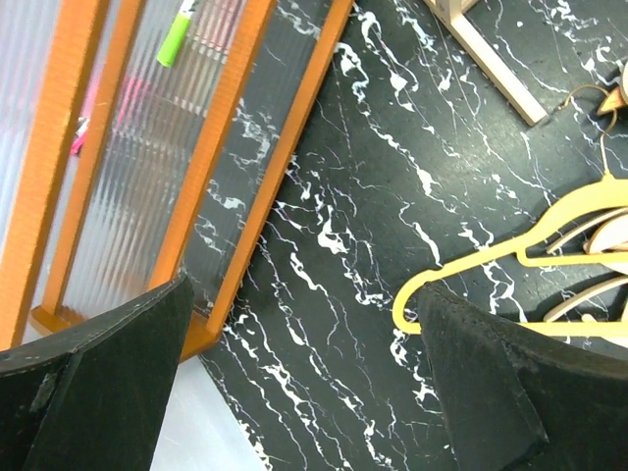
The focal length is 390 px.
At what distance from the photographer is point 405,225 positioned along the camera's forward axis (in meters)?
0.42

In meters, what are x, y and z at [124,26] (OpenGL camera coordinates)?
(-0.162, 0.188, -0.338)

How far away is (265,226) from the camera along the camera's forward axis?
0.48 meters

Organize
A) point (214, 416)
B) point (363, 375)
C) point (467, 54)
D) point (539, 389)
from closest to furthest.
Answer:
point (539, 389) < point (467, 54) < point (363, 375) < point (214, 416)

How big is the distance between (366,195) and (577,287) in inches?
8.90

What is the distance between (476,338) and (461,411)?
2.4 cm

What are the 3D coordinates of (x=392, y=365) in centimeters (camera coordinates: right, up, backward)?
(9.8, -14.6, -43.9)

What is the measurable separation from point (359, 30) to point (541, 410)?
43.7 centimetres

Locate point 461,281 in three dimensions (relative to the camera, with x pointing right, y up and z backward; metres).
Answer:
(0.163, -0.045, -0.405)

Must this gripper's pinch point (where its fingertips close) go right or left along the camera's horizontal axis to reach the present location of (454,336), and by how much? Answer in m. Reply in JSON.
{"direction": "right", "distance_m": 0.044}

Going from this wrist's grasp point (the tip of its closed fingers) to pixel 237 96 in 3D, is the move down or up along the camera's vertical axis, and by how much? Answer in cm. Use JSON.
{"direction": "up", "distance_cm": 13.2}

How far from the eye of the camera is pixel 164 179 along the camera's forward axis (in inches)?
13.55

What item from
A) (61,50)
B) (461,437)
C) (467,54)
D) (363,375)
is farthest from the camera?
(363,375)

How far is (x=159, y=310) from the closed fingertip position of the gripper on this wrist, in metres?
0.05

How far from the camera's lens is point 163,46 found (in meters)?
0.32

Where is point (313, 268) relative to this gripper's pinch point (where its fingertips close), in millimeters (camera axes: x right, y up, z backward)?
(10, -17, -315)

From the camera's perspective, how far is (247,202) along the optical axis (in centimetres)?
48.7

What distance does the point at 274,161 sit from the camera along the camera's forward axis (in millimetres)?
446

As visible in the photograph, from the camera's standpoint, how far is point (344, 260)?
0.45 metres

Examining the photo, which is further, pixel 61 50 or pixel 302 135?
pixel 302 135

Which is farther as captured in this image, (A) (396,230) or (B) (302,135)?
(B) (302,135)

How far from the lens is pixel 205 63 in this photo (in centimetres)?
31.7

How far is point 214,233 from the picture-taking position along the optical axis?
508mm

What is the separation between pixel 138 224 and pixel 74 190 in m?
0.08

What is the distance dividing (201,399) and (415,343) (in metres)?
0.31

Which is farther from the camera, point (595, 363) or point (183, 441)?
point (183, 441)

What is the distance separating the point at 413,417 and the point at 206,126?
1.245 feet
